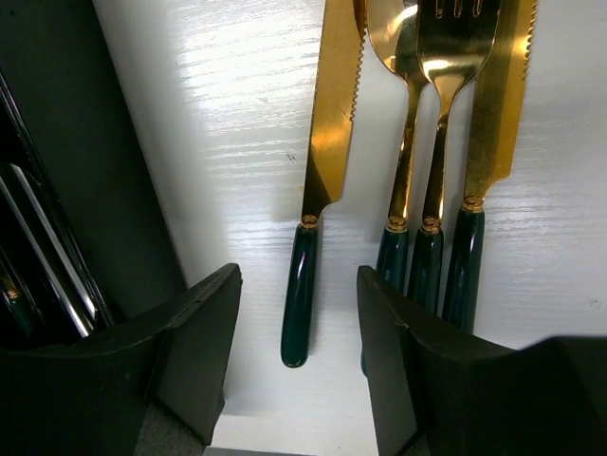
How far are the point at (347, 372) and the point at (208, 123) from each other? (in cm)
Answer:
14.4 centimetres
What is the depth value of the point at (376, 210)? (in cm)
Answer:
15.7 centimetres
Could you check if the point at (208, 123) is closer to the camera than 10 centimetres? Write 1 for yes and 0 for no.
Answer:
0
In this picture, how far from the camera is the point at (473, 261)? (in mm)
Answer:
151 millimetres
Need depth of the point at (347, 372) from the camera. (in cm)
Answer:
20.0 centimetres
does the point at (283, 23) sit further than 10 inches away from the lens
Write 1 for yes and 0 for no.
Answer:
0
